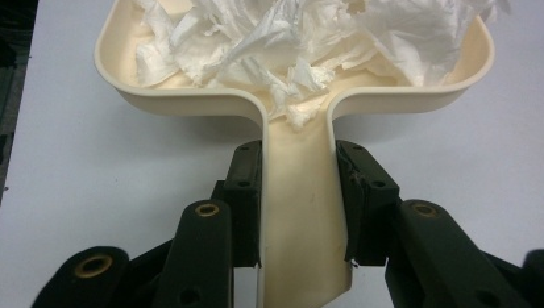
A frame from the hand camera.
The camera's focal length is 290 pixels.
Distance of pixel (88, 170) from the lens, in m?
0.184 m.
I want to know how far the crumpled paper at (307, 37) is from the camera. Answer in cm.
12.5 cm.
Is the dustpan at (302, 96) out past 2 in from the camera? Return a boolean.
True
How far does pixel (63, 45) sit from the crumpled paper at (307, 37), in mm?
234 mm.
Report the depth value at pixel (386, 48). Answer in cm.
12.2 cm.
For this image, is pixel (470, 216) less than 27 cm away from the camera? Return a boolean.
True
